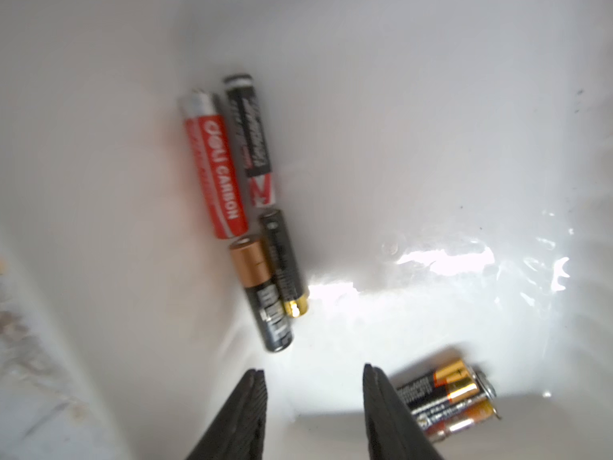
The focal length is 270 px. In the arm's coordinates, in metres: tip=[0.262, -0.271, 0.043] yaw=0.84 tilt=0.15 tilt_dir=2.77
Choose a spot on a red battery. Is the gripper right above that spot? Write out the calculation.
Red battery: pixel (204, 121)
Spot straight below the gripper: (319, 325)
Error right in the picture: about -0.038 m
Error up in the picture: about 0.081 m
Picture right, in the arm's axes = (cos(yaw), sin(yaw)) = (cos(0.84), sin(0.84)) = (0.667, 0.745)
Picture up, in the arm's axes = (-sin(yaw), cos(yaw)) = (-0.745, 0.667)
Move = error right * picture right + error up * picture up = -0.038 * (0.667, 0.745) + 0.081 * (-0.745, 0.667) = (-0.086, 0.026) m
Goal = tip + move = (0.262, -0.271) + (-0.086, 0.026) = (0.176, -0.245) m
Distance to move = sqrt((-0.086)^2 + 0.026^2) = 0.090 m
Lined up (within 0.02 m)? 0.090 >= 0.02, so no
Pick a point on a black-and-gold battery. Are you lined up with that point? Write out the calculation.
Black-and-gold battery: pixel (246, 250)
Spot straight below the gripper: (319, 325)
Error right in the picture: about -0.027 m
Error up in the picture: about 0.039 m
Picture right, in the arm's axes = (cos(yaw), sin(yaw)) = (cos(0.84), sin(0.84)) = (0.667, 0.745)
Picture up, in the arm's axes = (-sin(yaw), cos(yaw)) = (-0.745, 0.667)
Move = error right * picture right + error up * picture up = -0.027 * (0.667, 0.745) + 0.039 * (-0.745, 0.667) = (-0.047, 0.006) m
Goal = tip + move = (0.262, -0.271) + (-0.047, 0.006) = (0.215, -0.265) m
Distance to move = sqrt((-0.047)^2 + 0.006^2) = 0.047 m
Lined up (within 0.02 m)? 0.047 >= 0.02, so no
